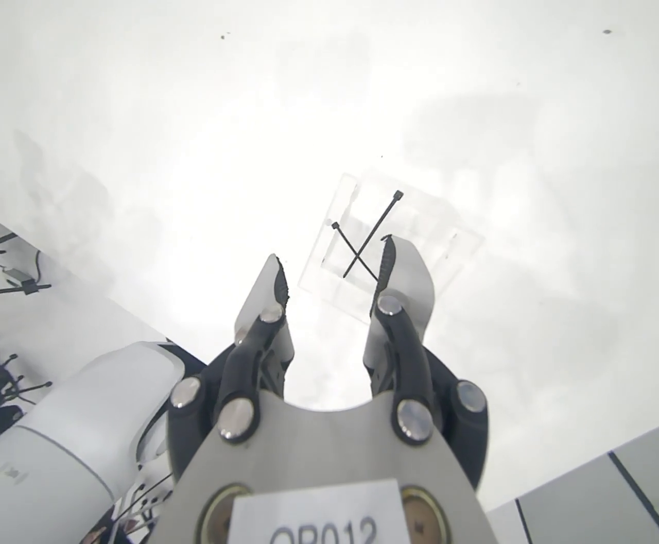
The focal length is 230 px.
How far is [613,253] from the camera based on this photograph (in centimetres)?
14.4

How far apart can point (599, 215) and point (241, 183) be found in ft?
0.88

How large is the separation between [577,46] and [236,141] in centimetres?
23.4

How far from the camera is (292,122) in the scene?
181 mm

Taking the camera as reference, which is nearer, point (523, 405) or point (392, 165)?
point (392, 165)

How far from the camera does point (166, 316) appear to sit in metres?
0.32

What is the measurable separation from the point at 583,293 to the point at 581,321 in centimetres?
2.2

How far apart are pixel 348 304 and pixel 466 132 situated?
16.4 cm

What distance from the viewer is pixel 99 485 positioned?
13.42 inches

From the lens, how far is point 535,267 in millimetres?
160

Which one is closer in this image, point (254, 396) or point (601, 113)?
point (254, 396)

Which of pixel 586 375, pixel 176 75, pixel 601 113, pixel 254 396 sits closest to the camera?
pixel 254 396

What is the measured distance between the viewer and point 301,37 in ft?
0.52

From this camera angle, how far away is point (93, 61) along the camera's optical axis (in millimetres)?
219

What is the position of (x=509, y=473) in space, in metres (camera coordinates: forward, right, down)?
(0.220, 0.159, 0.210)

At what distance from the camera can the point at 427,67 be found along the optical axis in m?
0.14

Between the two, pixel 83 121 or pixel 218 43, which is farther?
pixel 83 121

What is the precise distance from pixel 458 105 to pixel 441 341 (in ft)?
0.59

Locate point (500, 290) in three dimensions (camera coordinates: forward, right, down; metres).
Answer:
(0.172, 0.117, 0.026)

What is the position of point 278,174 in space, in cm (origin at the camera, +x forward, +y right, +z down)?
(20.0, -5.8, -7.1)

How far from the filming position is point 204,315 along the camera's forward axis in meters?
0.30

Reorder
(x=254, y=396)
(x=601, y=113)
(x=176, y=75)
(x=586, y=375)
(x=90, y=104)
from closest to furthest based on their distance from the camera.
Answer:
(x=254, y=396) → (x=601, y=113) → (x=586, y=375) → (x=176, y=75) → (x=90, y=104)

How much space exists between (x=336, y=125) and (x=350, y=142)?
0.62 inches
